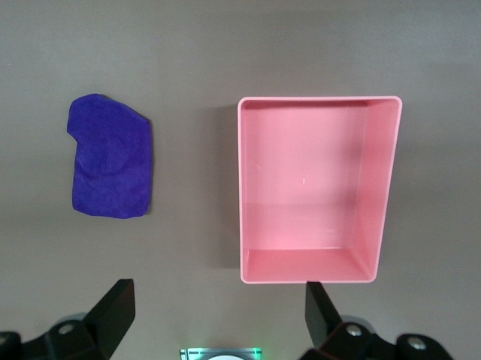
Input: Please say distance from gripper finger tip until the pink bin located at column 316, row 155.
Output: 42.4 centimetres
